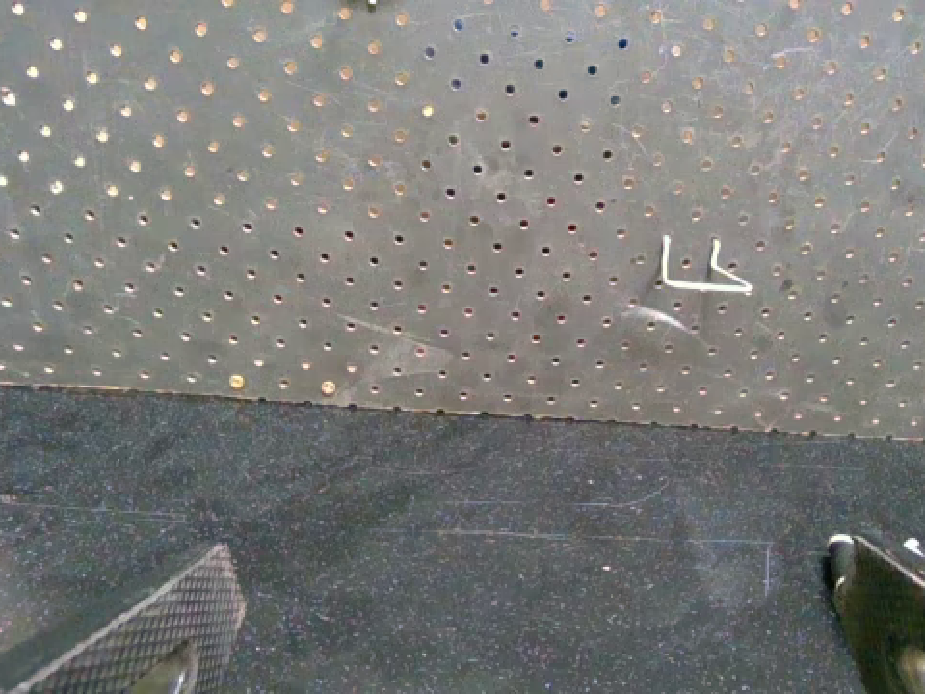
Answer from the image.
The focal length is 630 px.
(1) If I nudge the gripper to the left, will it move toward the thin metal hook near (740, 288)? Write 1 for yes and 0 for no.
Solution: 0
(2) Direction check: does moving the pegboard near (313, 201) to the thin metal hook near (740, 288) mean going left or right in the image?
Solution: right
